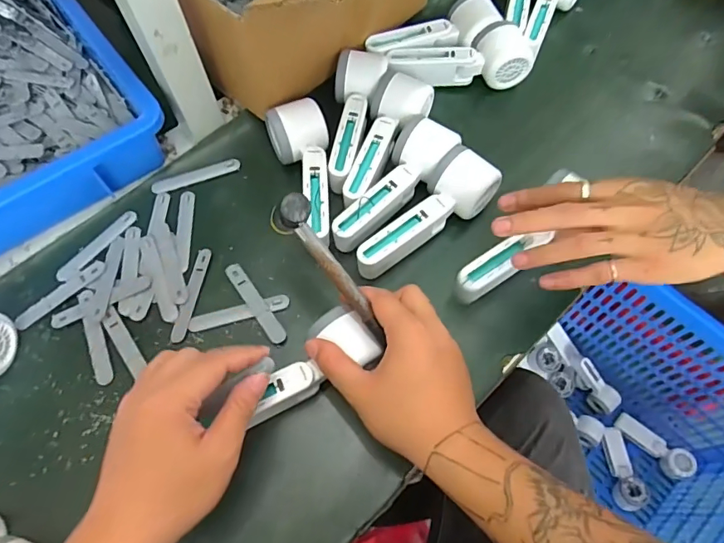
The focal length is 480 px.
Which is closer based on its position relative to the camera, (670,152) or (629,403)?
(670,152)

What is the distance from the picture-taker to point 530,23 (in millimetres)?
586

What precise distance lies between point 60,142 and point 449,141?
16.36 inches

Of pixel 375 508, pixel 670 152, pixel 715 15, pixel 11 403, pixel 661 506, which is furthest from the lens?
pixel 661 506

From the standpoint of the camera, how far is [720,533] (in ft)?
2.634

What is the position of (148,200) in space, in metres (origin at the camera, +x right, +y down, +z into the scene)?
(-0.230, -0.076, 0.519)

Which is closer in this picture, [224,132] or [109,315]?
[109,315]

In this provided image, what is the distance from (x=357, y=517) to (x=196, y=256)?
287mm

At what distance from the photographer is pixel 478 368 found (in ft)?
1.454

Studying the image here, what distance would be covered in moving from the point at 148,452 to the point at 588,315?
3.131 feet

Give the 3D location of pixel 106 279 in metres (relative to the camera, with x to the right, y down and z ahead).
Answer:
(-0.251, 0.008, 0.476)

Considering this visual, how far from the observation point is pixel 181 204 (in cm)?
51.7

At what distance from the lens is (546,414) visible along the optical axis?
1.696 feet

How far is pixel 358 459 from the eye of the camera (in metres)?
0.408

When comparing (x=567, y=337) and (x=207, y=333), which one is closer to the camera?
(x=207, y=333)

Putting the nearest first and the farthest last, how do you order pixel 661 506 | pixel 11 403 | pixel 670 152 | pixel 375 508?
pixel 375 508 < pixel 11 403 < pixel 670 152 < pixel 661 506

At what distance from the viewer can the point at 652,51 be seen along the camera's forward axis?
60.9cm

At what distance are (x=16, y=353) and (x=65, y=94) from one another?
0.288 metres

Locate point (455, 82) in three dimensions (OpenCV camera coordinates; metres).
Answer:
(0.112, -0.226, 0.579)

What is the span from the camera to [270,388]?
1.288 ft

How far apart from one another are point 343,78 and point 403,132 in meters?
0.098

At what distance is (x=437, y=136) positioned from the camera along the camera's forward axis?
0.495 metres

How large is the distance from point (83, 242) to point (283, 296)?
21.8 centimetres
